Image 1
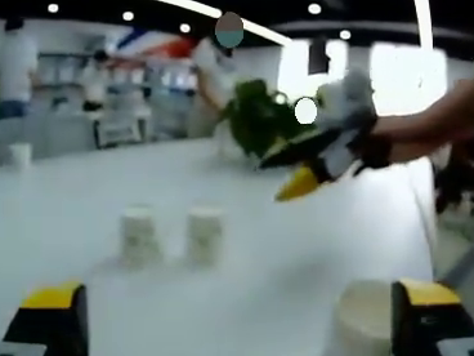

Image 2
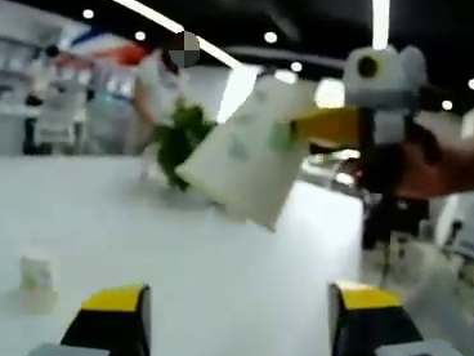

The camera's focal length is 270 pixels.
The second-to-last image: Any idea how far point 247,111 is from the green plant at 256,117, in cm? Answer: 3.7
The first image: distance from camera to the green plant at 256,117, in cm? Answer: 85.0
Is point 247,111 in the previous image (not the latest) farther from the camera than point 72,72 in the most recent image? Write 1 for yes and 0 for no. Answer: 0
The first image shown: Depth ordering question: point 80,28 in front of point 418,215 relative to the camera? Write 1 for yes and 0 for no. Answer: 0
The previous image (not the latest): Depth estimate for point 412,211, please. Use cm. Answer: 65.5
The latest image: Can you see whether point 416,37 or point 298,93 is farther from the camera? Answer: point 416,37
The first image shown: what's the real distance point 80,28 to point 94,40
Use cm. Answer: 37.6
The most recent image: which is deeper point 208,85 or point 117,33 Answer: point 208,85
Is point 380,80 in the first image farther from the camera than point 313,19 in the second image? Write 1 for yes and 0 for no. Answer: 1
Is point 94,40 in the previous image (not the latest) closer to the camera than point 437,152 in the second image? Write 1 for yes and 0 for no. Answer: 0
